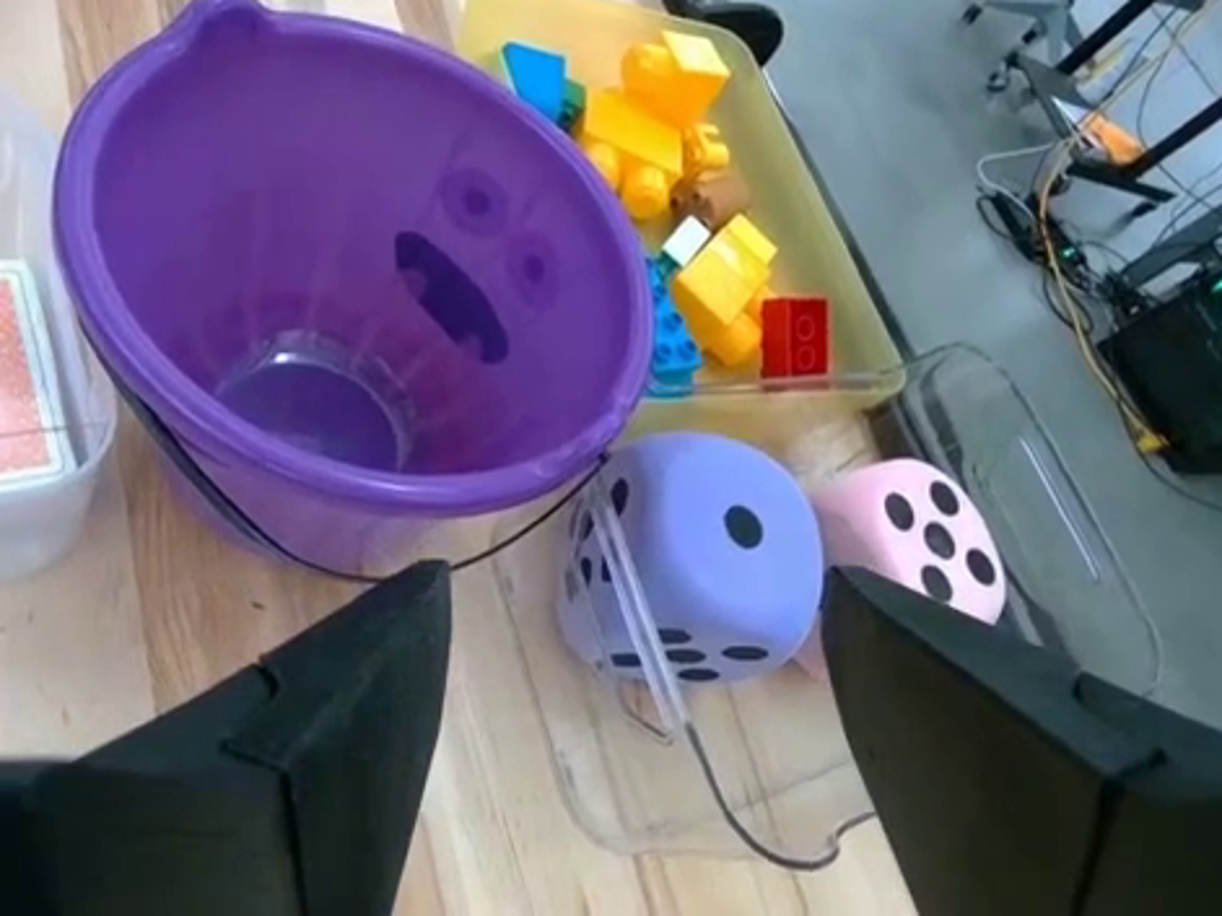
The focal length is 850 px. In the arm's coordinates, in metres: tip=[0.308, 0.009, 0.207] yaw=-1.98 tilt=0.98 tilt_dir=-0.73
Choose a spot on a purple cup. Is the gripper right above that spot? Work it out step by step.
Purple cup: pixel (354, 268)
Spot straight below the gripper: (308, 823)
Error right in the image ≈ -0.022 m (as if seen from straight overhead; perspective puts the point's pixel right of the landing spot)
Error up in the image ≈ 0.197 m
Image right, in the arm's axes = (cos(yaw), sin(yaw)) = (cos(-1.98), sin(-1.98)) = (-0.398, -0.917)
Image up, in the arm's axes = (-sin(yaw), cos(yaw)) = (0.917, -0.398)
Move = error right × image right + error up × image up = -0.022 × (-0.398, -0.917) + 0.197 × (0.917, -0.398) = (0.189, -0.058) m
Target = tip + move = (0.308, 0.009) + (0.189, -0.058) = (0.497, -0.049) m
Distance to move = √(0.189² + (-0.058)²) = 0.198 m
Lined up (within 0.02 m)? 0.198 ≥ 0.02, so no
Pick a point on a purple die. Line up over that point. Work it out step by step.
Purple die: pixel (691, 566)
Spot straight below the gripper: (308, 823)
Error right in the image ≈ 0.104 m
Error up in the image ≈ 0.079 m
Image right, in the arm's axes = (cos(yaw), sin(yaw)) = (cos(-1.98), sin(-1.98)) = (-0.398, -0.917)
Image up, in the arm's axes = (-sin(yaw), cos(yaw)) = (0.917, -0.398)
Move = error right × image right + error up × image up = 0.104 × (-0.398, -0.917) + 0.079 × (0.917, -0.398) = (0.031, -0.127) m
Target = tip + move = (0.308, 0.009) + (0.031, -0.127) = (0.339, -0.118) m
Distance to move = √(0.031² + (-0.127)²) = 0.131 m
Lined up already (within 0.02 m)? 0.131 ≥ 0.02, so no
